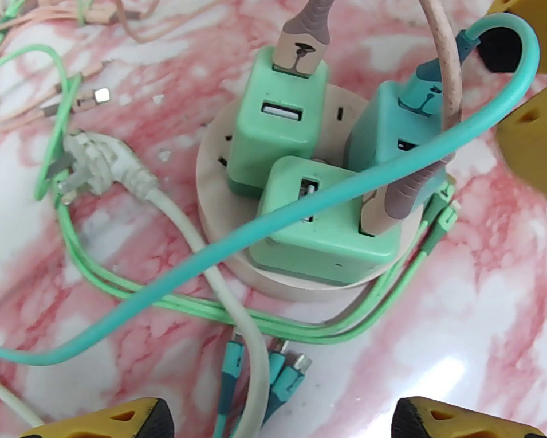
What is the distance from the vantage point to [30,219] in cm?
16.5

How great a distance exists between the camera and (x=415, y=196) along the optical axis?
0.090m

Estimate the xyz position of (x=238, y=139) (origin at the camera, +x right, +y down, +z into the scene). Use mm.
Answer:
(-10, -24, 114)

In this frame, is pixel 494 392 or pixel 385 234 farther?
pixel 494 392

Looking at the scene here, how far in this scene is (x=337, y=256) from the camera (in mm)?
105

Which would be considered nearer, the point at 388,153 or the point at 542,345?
the point at 388,153

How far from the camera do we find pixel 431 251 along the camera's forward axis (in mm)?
186

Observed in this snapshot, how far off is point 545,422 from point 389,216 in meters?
0.192

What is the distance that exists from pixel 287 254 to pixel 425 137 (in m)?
0.059

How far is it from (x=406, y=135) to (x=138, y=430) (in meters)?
0.113

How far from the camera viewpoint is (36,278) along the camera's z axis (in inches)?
6.15

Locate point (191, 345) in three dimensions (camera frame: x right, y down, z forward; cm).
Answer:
(-3.5, 5.4, 15.7)

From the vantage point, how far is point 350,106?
176mm

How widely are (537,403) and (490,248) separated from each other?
0.330 feet

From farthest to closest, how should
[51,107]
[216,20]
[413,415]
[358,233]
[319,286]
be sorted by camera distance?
[216,20], [51,107], [319,286], [358,233], [413,415]

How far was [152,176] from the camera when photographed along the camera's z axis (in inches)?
6.71

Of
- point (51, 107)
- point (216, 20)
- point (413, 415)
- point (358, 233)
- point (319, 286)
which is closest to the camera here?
point (413, 415)

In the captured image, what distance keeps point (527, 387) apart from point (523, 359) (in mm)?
18

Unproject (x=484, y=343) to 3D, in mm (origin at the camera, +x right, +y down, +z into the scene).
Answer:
(111, 65, 174)

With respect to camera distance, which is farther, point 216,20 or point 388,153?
point 216,20

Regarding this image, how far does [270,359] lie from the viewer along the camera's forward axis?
0.506ft

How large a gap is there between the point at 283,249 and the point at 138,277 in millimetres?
82

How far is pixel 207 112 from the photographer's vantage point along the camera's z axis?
0.199m
